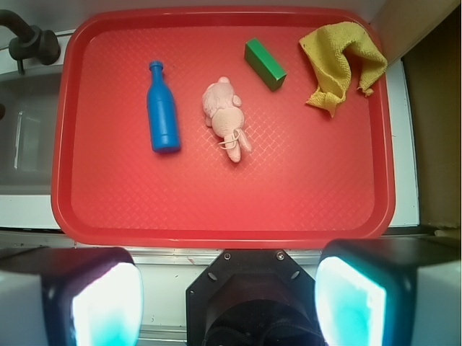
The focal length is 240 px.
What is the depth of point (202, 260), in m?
0.286
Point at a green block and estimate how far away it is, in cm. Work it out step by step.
Pixel: (263, 63)
Endpoints: (246, 42), (281, 85)
Span in pixels = √((281 − 246)² + (85 − 42)²) = 55 px
Real span ≈ 6.6 cm
Depth = focal length × real span / span in pixels = 240 × 6.6 / 55 = 28.8 cm
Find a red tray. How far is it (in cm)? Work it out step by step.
Pixel: (217, 210)
Endpoints: (56, 124), (390, 130)
Span in pixels = √((390 − 56)² + (130 − 124)²) = 334 px
Real span ≈ 41.6 cm
Depth = focal length × real span / span in pixels = 240 × 41.6 / 334 = 29.9 cm
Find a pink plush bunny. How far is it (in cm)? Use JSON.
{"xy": [224, 117], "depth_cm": 25.7}
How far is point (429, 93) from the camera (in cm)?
26.4
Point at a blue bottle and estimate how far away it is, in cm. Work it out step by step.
Pixel: (163, 117)
Endpoints: (156, 60), (167, 152)
Span in pixels = √((167 − 156)² + (152 − 60)²) = 93 px
Real span ≈ 11.4 cm
Depth = focal length × real span / span in pixels = 240 × 11.4 / 93 = 29.4 cm
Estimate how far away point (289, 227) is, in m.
0.285
